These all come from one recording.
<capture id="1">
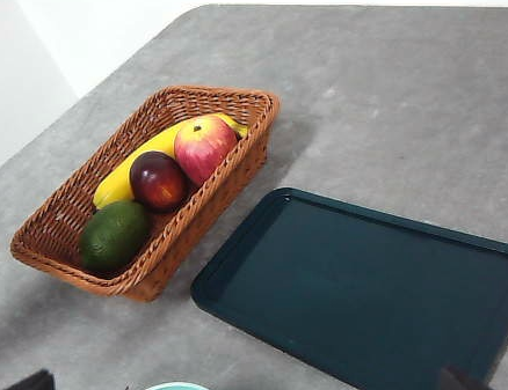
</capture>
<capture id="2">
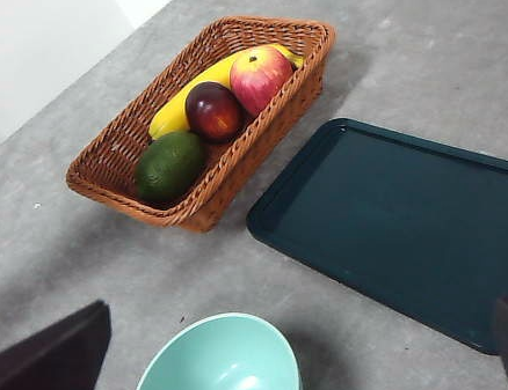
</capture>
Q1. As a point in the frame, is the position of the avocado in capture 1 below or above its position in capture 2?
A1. below

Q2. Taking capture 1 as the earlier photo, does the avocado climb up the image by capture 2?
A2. yes

